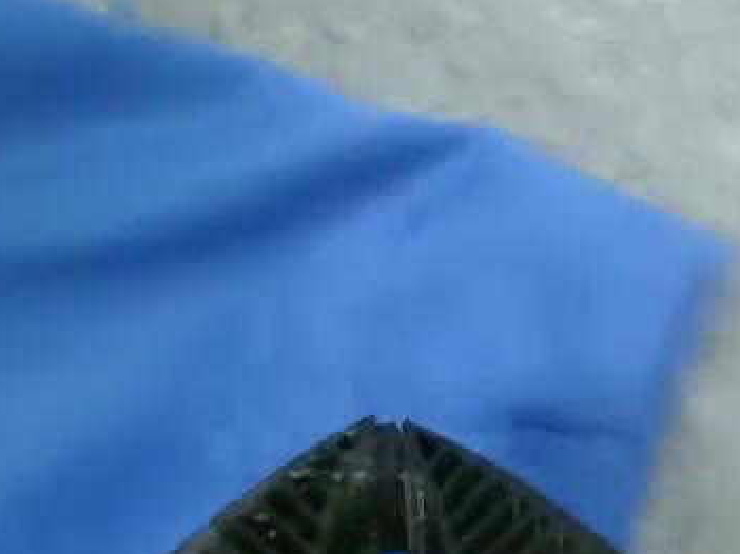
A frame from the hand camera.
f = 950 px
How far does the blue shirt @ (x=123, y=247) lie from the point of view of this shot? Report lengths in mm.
169 mm

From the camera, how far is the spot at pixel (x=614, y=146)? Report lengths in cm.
19.9 cm

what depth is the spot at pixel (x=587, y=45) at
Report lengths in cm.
20.1 cm

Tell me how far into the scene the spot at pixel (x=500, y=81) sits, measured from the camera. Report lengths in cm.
19.9 cm

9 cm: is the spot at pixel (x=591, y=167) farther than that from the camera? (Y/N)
Y

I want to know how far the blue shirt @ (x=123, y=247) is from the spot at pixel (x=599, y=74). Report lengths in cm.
10.3 cm

